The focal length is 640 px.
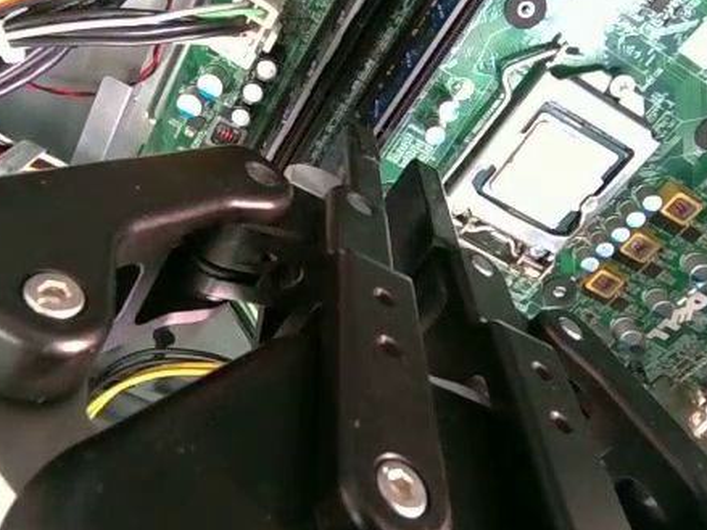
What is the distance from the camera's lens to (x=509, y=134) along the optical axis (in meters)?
0.199

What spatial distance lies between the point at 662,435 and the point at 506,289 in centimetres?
3.7

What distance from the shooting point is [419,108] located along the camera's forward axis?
20.0 cm

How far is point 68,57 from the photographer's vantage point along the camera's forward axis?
8.20 inches

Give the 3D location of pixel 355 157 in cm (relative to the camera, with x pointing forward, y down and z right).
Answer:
(14.9, -2.5, 0.0)

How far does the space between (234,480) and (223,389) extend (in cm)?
1.3

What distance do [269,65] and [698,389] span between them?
0.705ft

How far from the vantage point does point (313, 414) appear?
3.11 inches

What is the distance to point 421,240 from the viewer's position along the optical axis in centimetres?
13.7

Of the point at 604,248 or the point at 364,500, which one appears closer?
the point at 364,500

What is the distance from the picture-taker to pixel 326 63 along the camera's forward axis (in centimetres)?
18.0

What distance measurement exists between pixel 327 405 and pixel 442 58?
5.41 inches

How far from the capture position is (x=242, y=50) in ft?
0.545

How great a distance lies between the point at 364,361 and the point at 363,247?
0.032m

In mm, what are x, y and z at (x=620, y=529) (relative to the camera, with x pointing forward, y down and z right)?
(75, 30, 30)

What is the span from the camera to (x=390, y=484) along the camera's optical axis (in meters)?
0.067

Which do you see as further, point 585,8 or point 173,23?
point 585,8

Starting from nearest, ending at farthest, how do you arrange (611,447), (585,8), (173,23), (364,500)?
(364,500) → (611,447) → (173,23) → (585,8)

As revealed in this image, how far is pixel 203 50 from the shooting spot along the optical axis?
0.189m

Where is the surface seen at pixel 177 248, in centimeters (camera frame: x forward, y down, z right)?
(10.9, -0.3, -3.0)

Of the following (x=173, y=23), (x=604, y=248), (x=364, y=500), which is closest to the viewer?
(x=364, y=500)

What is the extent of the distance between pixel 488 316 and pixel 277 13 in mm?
100

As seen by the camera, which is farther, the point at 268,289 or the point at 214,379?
the point at 268,289
